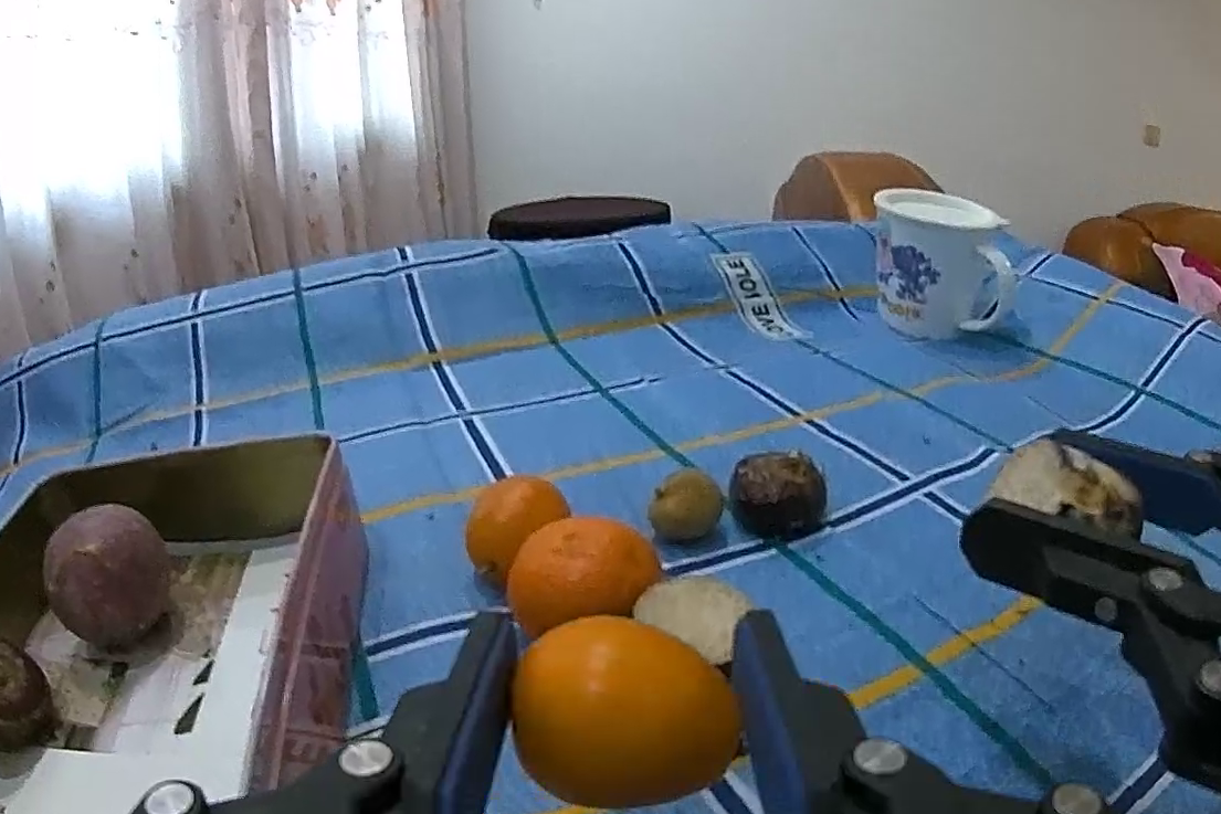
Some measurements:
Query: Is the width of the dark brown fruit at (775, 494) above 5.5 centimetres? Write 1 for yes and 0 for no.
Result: 0
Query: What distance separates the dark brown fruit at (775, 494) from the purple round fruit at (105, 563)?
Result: roughly 24.2 centimetres
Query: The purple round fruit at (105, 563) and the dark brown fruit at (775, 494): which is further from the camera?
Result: the dark brown fruit
